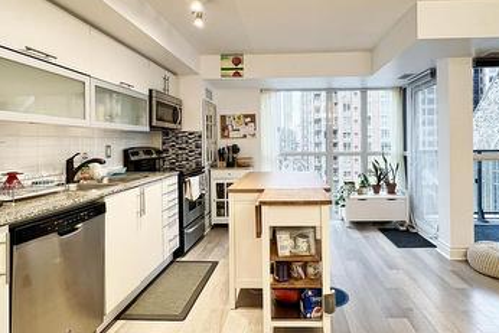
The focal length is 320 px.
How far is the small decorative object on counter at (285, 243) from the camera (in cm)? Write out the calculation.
Edge pixels: (282, 230), (285, 257)
Physical size ≈ 16.5 cm
Apparent size = sqrt((285 - 282)^2 + (257 - 230)^2) = 27 px
Distance from the camera = focal length * physical size / apparent size = 320 * 16.5 / 27 = 195.6 cm
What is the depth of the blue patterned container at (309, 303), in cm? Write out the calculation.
Edge pixels: (311, 288), (311, 318)
Physical size ≈ 18.6 cm
Apparent size = 318 - 288 = 30 px
Distance from the camera = focal length * physical size / apparent size = 320 * 18.6 / 30 = 198.4 cm
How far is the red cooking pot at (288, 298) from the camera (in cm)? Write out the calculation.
Edge pixels: (273, 297), (300, 296)
Physical size ≈ 18.4 cm
Apparent size = sqrt((300 - 273)^2 + (297 - 296)^2) = 27 px
Distance from the camera = focal length * physical size / apparent size = 320 * 18.4 / 27 = 218.1 cm
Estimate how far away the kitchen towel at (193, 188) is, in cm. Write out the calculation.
Edge pixels: (193, 176), (193, 201)
Physical size ≈ 28.6 cm
Apparent size = 201 - 176 = 25 px
Distance from the camera = focal length * physical size / apparent size = 320 * 28.6 / 25 = 366.1 cm
